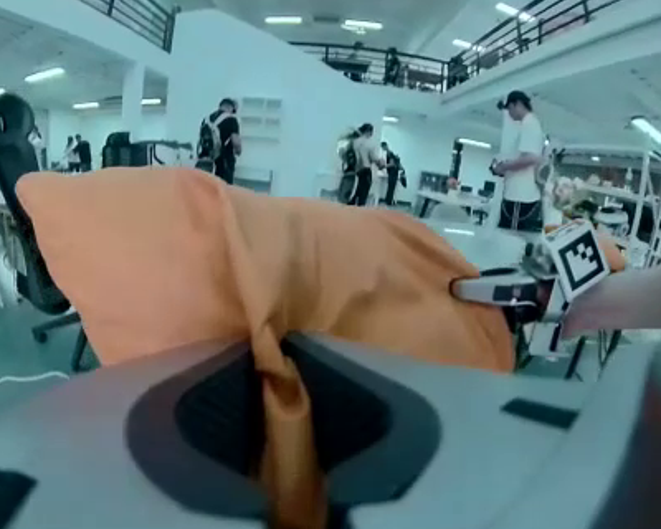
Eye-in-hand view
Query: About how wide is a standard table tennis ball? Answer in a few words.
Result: About 40 millimetres
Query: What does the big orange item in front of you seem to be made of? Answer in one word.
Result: Fabric
Query: Check whether the distance from the camera to the pinched orange fabric @ (x=283, y=433) is below 0.3 ft. Return a boolean.
Result: false
Query: Of pixel (x=316, y=154) and pixel (x=88, y=35), which is a longer way from the camera?
Result: pixel (x=316, y=154)
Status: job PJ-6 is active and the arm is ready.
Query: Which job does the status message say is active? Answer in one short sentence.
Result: The active job is PJ-6.
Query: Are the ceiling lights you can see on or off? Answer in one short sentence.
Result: The ceiling lights are on.
Query: Farther one, pixel (x=324, y=30) or pixel (x=180, y=151)?
Result: pixel (x=324, y=30)
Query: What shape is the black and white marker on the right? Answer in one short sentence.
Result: The marker is square.
Query: What's the depth to pixel (x=415, y=48) in feet? A rough figure will do.
Result: 21 ft
